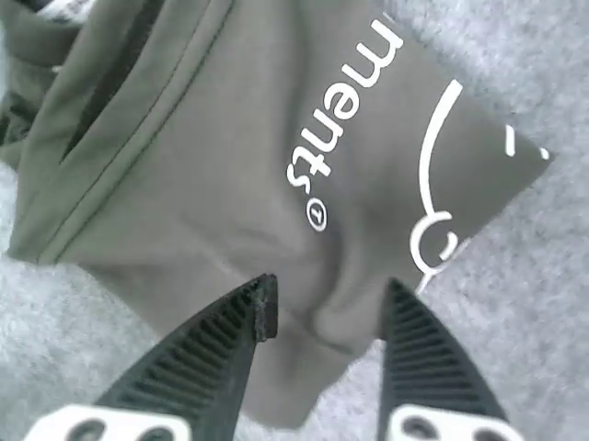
* **further back: the dark olive shirt at (230, 155) or the point at (445, 391):** dark olive shirt at (230, 155)
* **further back: the point at (90, 310) or the point at (144, 421):** point at (90, 310)
* **further back: the point at (190, 419) or the point at (521, 271):** point at (521, 271)
* **the point at (325, 209) observed depth (centimeters):** 17
* **the point at (198, 215) distance to camera (centimeters):** 17
* **the point at (144, 421) to the dark olive shirt at (230, 155) straight line (centimeters):** 11
